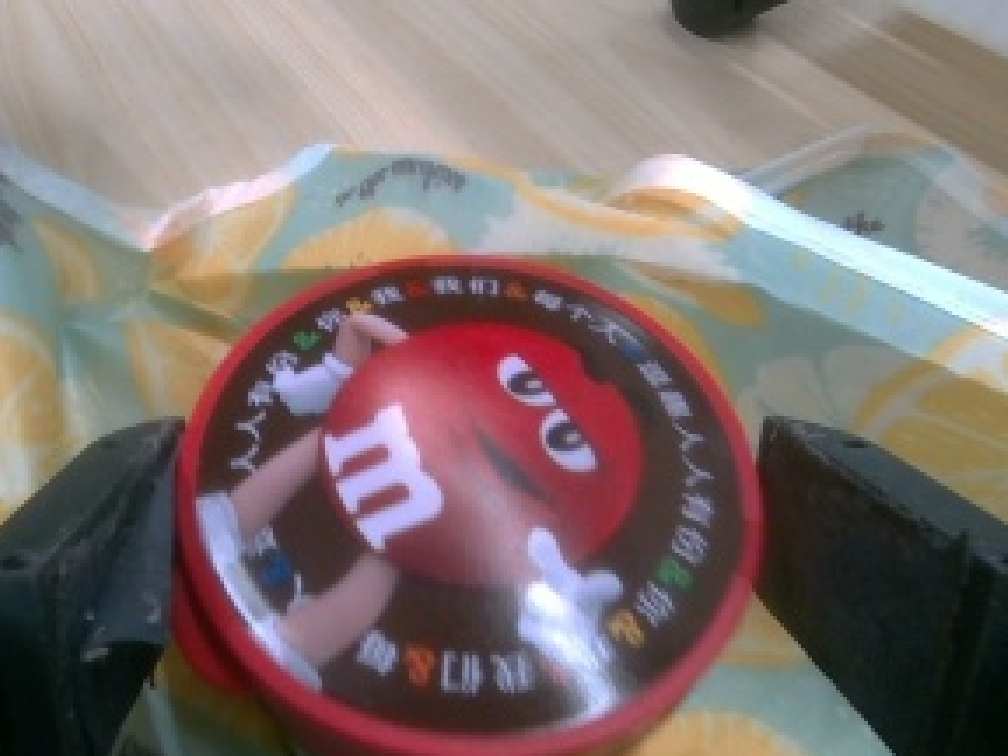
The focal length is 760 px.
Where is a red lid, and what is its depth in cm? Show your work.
Pixel: (470, 512)
Edge pixels: (243, 340), (682, 699)
Size in pixels = √((682 - 243)² + (699 - 340)²) = 567 px
Physical size ≈ 5.6 cm
Depth = focal length · physical size / size in pixels = 760 · 5.6 / 567 = 7.5 cm
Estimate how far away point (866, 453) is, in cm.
8.1
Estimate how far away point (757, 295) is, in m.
0.112
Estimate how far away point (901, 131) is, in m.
0.231
